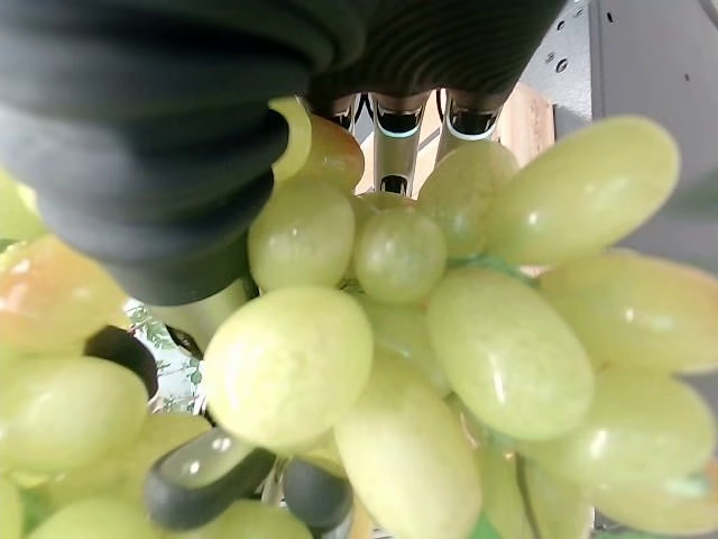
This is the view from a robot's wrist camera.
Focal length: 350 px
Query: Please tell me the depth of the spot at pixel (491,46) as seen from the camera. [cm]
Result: 8.0 cm
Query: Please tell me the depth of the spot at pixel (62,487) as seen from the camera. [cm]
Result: 9.1 cm
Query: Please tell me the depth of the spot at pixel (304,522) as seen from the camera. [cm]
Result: 9.9 cm
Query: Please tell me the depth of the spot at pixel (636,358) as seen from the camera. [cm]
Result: 8.1 cm
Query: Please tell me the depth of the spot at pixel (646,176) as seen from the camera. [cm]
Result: 6.9 cm
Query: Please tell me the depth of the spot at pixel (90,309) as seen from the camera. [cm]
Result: 8.4 cm
